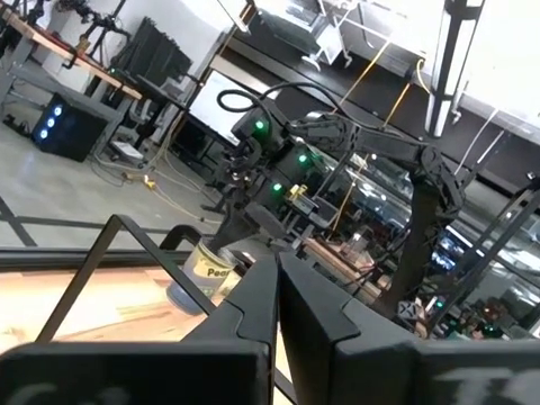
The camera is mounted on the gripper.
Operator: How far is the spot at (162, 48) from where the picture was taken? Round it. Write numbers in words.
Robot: four hundred four centimetres
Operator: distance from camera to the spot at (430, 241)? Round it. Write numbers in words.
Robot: sixty-seven centimetres
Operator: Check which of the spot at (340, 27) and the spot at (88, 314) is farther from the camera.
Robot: the spot at (340, 27)
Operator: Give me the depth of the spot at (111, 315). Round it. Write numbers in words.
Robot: forty-two centimetres
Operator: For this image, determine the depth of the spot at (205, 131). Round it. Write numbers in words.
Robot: four hundred seventy-five centimetres
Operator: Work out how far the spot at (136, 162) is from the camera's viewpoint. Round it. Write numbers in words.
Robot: four hundred eighteen centimetres
